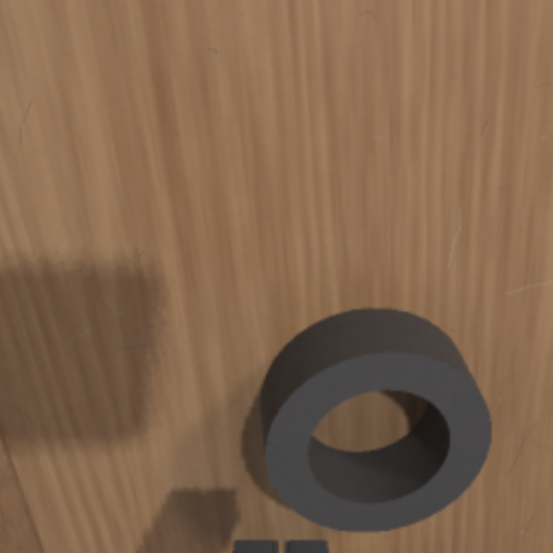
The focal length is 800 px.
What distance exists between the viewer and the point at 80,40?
0.491ft

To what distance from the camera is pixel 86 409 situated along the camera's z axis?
185 millimetres

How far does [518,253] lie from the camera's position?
0.578 ft

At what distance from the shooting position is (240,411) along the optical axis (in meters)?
0.189

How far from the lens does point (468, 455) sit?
176 millimetres

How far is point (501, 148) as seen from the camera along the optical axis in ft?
0.541
